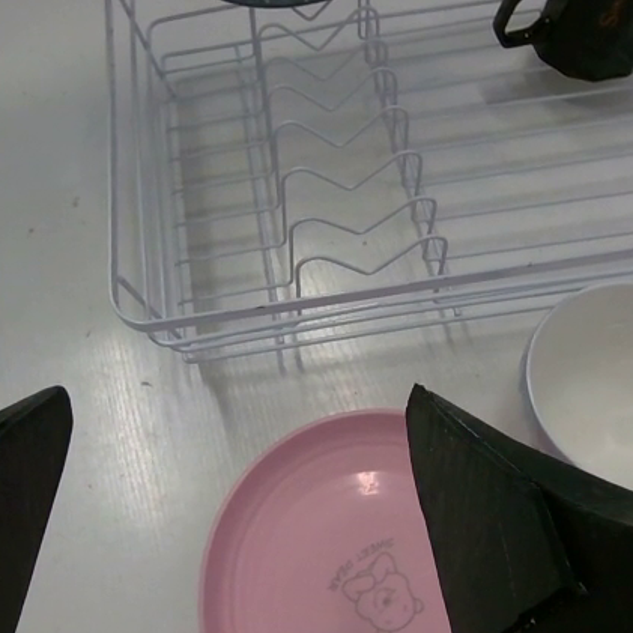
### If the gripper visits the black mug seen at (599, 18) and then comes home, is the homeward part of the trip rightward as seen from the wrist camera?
No

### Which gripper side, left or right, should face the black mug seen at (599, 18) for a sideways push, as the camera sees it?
Right

